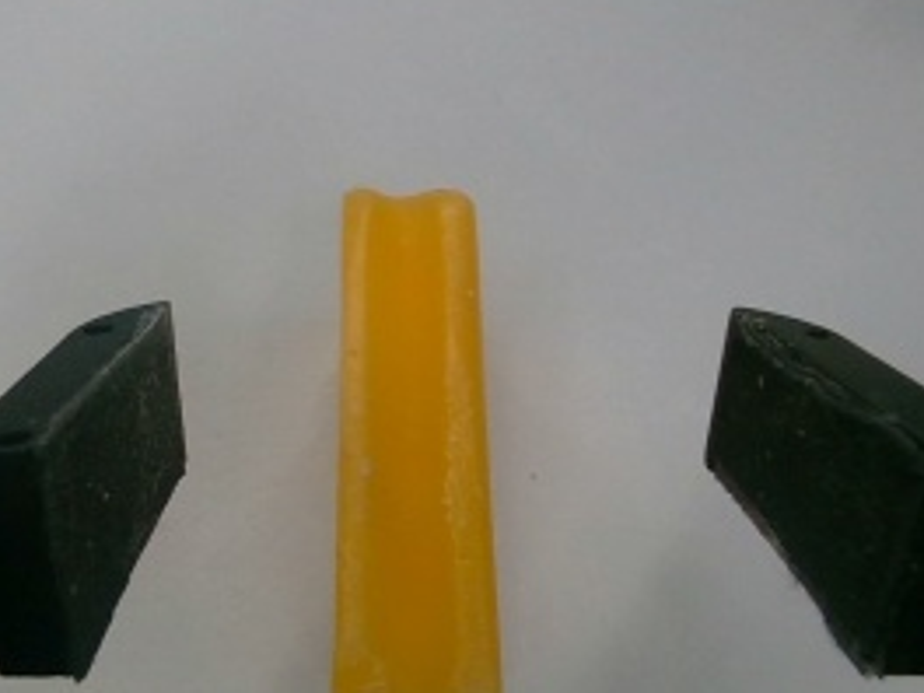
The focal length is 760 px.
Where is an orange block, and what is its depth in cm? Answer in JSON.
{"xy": [418, 656], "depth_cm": 13.4}
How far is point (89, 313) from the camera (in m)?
0.227
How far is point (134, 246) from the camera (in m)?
0.235
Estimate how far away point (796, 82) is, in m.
0.265
